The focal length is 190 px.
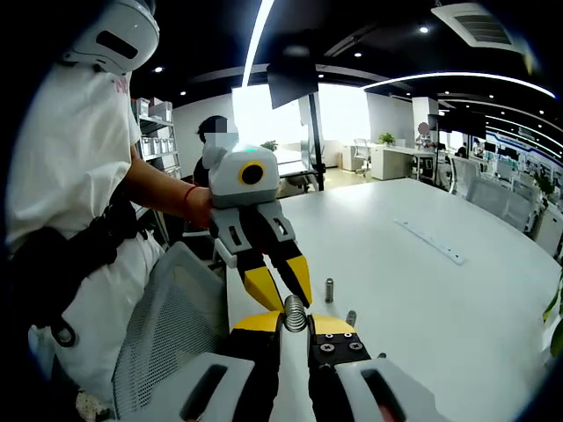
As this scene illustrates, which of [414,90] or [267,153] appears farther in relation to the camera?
[414,90]

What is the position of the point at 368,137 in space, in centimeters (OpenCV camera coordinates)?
(215.8, -240.7, 441.6)

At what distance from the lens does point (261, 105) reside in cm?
354.5

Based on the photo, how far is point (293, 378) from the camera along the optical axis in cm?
21.0

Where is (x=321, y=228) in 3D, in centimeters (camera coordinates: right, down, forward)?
(10.5, 1.0, 61.0)

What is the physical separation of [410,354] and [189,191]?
0.435 m

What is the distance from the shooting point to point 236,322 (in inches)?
12.43

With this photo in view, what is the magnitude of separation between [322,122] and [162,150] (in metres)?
3.634

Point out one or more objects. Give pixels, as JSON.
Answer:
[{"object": "mesh chair", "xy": [167, 324]}, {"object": "ring", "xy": [294, 312]}]

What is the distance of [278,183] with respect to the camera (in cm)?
20.3

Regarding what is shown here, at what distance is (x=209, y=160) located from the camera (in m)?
0.176

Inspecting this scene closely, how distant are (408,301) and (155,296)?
466mm

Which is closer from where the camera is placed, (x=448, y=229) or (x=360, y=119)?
(x=448, y=229)

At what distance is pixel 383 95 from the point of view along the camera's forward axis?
3.957m

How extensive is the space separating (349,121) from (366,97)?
99.6 centimetres

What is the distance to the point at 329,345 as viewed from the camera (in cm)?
7.3

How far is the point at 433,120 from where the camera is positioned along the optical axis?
7.879ft

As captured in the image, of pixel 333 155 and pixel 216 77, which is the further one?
pixel 333 155
